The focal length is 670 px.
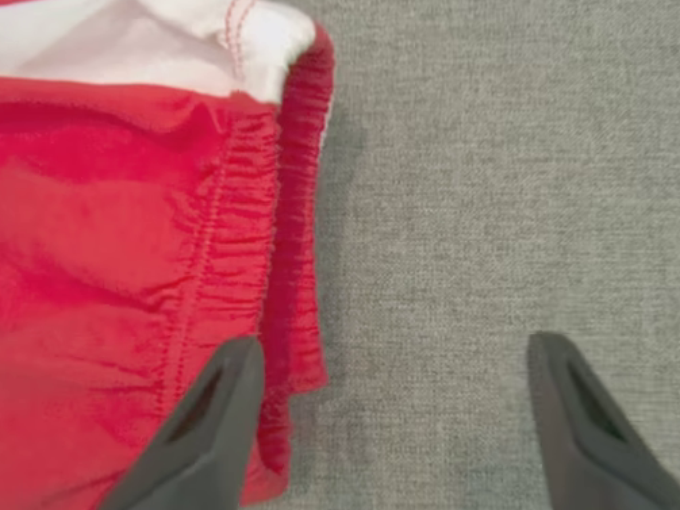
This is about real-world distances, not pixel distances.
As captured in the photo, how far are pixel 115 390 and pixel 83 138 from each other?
6.1 centimetres

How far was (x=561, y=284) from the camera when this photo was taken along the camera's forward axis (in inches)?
6.76

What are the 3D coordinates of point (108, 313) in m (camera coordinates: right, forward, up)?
(-0.052, 0.152, -0.013)

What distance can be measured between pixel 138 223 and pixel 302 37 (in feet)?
0.181

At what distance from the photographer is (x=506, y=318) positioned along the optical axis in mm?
172

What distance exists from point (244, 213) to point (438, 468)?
82 millimetres

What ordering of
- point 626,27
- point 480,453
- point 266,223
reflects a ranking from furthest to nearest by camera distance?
point 626,27 → point 480,453 → point 266,223

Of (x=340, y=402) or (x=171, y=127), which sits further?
(x=340, y=402)

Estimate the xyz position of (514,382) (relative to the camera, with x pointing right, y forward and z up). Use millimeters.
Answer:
(45, 168, -33)

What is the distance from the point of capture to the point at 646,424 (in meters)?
0.162

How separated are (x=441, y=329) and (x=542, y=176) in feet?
0.163

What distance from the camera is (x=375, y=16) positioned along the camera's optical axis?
7.75 inches

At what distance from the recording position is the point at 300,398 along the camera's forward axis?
0.572 feet

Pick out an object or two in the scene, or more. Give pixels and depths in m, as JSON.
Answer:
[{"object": "elastic waistband", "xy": [296, 219], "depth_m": 0.150}]

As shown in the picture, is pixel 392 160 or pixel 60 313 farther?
pixel 392 160

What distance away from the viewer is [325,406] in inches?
6.81

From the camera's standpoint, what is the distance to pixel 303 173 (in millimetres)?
152

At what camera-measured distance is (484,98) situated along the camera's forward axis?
0.611 ft
